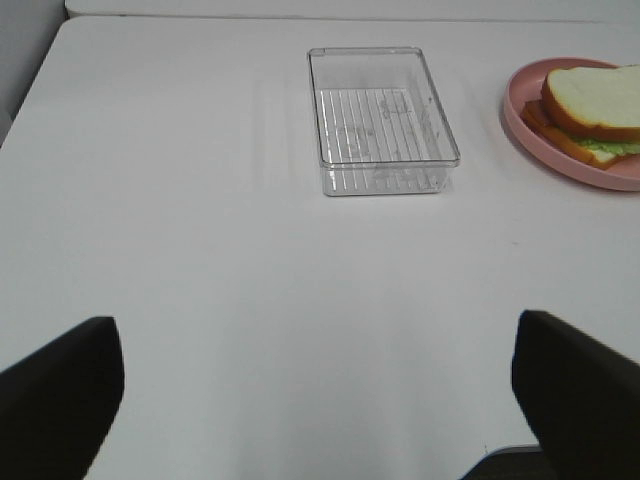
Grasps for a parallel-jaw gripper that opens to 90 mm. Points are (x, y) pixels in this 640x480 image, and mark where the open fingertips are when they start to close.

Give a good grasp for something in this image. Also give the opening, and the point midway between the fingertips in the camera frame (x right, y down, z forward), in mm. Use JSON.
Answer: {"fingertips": [[407, 121], [457, 127]], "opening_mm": 53, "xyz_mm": [122, -100, 529]}

